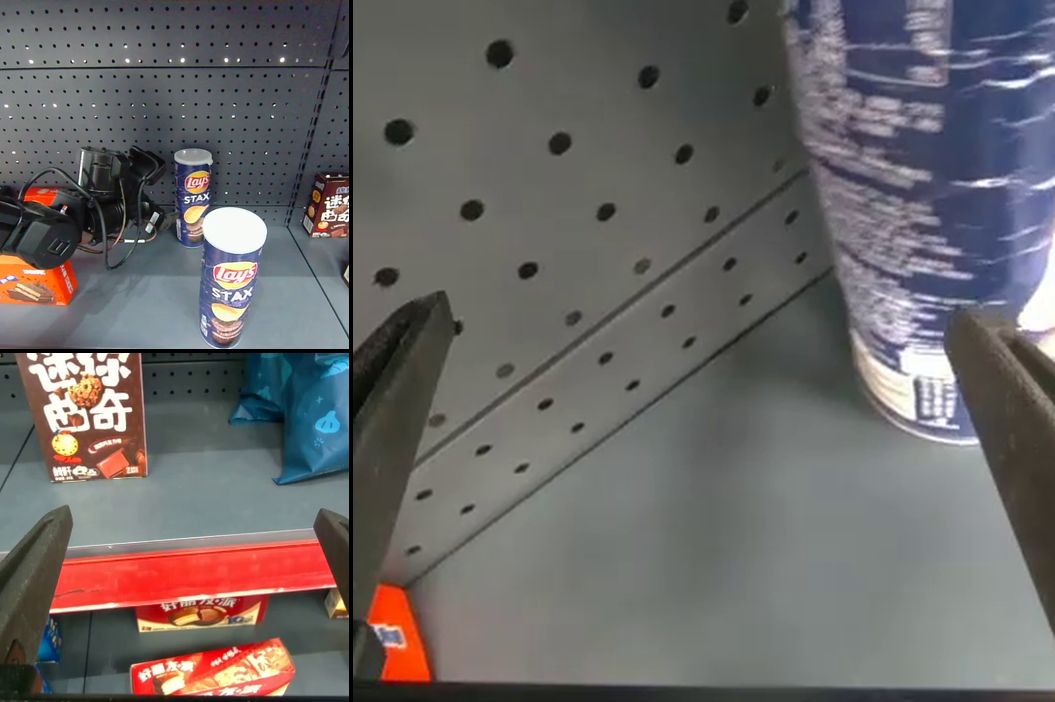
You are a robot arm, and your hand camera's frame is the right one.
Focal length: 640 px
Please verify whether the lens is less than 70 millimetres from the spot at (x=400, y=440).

no

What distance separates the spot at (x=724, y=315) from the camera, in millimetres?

221 millimetres.

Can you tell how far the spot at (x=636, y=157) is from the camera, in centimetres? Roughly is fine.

About 16 centimetres.

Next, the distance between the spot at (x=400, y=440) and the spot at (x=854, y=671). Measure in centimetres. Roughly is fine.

Close to 14 centimetres.

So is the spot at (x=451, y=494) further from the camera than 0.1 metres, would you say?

yes

